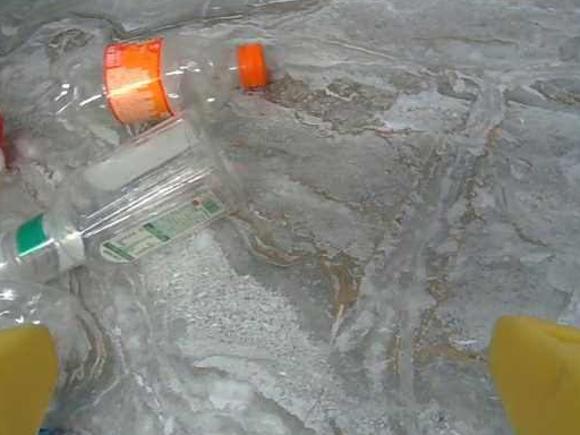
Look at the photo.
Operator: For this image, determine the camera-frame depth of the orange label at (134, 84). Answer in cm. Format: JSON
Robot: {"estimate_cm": 30.5}
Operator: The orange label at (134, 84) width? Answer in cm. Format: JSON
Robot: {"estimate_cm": 4.0}
